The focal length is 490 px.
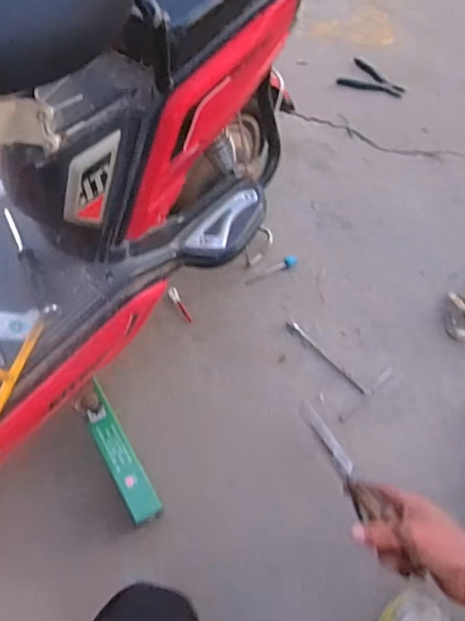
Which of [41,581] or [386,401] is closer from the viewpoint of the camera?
[41,581]

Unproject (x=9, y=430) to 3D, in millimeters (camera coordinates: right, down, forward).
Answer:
(-301, 158, 624)

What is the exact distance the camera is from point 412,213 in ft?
3.917

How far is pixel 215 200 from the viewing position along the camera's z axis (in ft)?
2.611

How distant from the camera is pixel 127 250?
68.3cm

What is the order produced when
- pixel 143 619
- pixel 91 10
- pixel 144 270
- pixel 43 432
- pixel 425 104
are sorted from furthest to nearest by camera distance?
pixel 425 104
pixel 43 432
pixel 144 270
pixel 143 619
pixel 91 10

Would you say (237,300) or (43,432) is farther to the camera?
(237,300)

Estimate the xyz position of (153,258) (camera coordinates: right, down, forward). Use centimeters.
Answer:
(-12.4, -7.8, 71.9)

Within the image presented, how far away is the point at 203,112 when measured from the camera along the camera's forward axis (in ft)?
2.054

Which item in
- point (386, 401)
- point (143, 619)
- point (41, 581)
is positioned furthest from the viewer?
point (386, 401)

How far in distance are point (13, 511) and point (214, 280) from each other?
1.942ft

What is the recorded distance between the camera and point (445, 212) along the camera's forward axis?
1.203 meters

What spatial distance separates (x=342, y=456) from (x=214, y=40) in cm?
50.8

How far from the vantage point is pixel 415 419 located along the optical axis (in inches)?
38.25

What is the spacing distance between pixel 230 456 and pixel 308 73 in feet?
3.522

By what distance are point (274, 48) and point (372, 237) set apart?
577 mm

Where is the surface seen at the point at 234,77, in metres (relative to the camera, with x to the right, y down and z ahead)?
(-0.003, -0.302, 0.633)

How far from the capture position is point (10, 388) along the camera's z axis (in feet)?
1.930

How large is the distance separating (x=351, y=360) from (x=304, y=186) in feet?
1.457

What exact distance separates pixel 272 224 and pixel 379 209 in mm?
261

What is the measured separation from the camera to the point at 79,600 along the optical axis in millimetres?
775

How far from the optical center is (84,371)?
0.692 metres

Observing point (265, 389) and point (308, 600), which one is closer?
point (308, 600)
